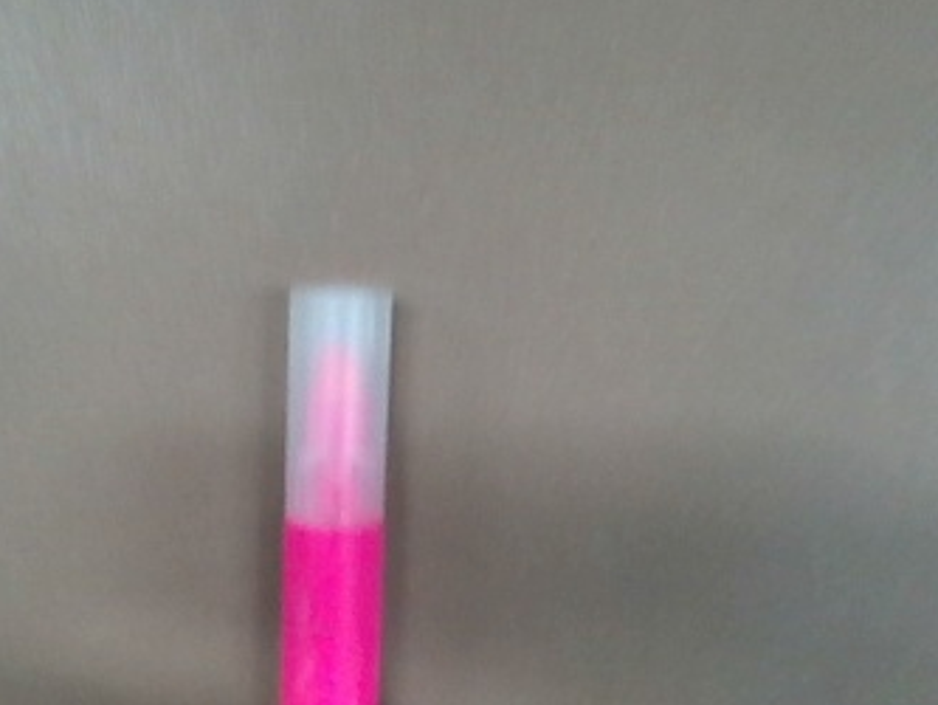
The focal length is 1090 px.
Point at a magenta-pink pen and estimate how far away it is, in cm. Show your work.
Position in the image: (330, 686)
Endpoints: (279, 696), (378, 699)
Apparent size = √((378 − 279)² + (699 − 696)²) = 99 px
True size ≈ 1.5 cm
Distance = focal length × true size ÷ apparent size = 1090 × 1.5 ÷ 99 = 16.5 cm
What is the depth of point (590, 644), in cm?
17.9
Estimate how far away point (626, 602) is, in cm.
17.8
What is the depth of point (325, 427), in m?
0.164
